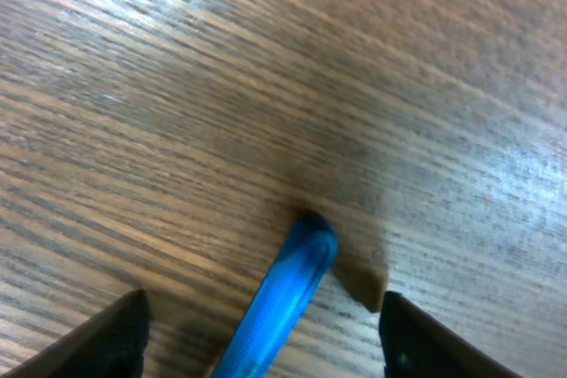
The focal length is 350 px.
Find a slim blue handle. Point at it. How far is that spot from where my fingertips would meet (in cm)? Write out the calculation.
Where the fingertips would meet: pixel (263, 308), depth ≈ 9.5 cm
Slim blue handle: pixel (303, 260), depth ≈ 8.3 cm
Ahead = object depth − fingertip depth = 8.3 − 9.5 = -1.2 cm
Right of the fingertips ≈ 1.0 cm
Down from the fingertips ≈ -1.6 cm
Total distance = √(ahead² + right² + down²) = √((-1.2)² + 1.0² + (-1.6)²) = 2.2 cm
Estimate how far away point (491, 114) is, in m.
0.077
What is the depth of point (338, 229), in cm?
8.8
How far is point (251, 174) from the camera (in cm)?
8.1
